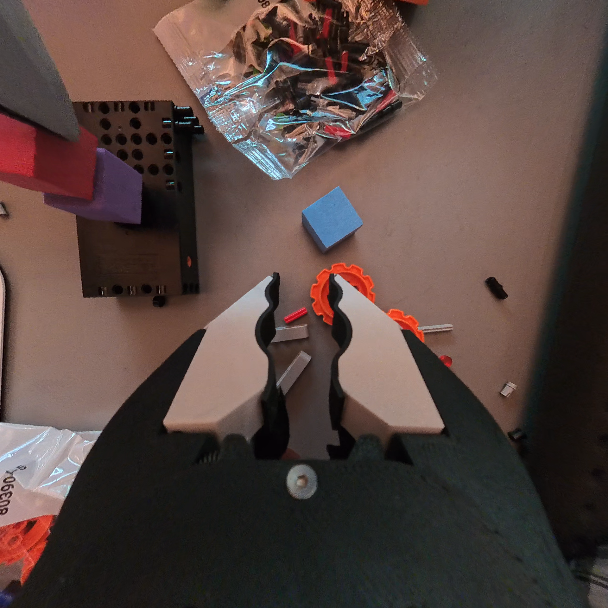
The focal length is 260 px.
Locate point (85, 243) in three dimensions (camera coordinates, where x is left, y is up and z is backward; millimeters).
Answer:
(121, 33, -141)

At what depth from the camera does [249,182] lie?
0.535 feet

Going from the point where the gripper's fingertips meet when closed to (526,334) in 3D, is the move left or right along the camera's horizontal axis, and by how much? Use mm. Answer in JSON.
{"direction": "right", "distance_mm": 150}

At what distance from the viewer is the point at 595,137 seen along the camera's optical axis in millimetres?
161

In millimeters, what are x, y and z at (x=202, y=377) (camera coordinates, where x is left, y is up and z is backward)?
(30, -22, -75)

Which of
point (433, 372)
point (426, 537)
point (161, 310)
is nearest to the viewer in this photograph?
point (426, 537)

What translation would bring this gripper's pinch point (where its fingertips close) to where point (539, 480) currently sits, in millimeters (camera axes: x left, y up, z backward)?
(-150, -128, -10)

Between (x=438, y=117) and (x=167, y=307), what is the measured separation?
0.21 m

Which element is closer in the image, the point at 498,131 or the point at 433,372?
the point at 433,372

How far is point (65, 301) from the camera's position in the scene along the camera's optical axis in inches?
6.59

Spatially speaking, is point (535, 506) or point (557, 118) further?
point (557, 118)

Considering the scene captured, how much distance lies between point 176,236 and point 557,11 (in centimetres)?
26.6

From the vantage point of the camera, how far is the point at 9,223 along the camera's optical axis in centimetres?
16.3

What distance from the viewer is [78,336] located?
0.556 feet

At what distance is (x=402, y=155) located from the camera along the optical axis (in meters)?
0.16

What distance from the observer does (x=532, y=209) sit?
166 millimetres

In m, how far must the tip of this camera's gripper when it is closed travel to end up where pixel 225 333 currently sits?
0.07

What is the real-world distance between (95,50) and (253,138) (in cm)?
11.6

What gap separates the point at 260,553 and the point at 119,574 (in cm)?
2.1

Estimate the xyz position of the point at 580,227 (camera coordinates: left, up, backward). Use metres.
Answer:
(-0.170, 0.047, -0.157)

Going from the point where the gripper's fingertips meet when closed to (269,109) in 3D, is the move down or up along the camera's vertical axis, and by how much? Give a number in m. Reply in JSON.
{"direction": "up", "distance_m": 0.097}

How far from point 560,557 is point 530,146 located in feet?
0.70

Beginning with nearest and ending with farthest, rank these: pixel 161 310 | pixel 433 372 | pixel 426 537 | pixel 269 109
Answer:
pixel 426 537, pixel 433 372, pixel 269 109, pixel 161 310

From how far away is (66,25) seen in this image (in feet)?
0.50

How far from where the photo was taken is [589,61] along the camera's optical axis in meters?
0.16

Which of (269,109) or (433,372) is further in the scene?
(269,109)

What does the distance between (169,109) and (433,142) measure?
0.513ft
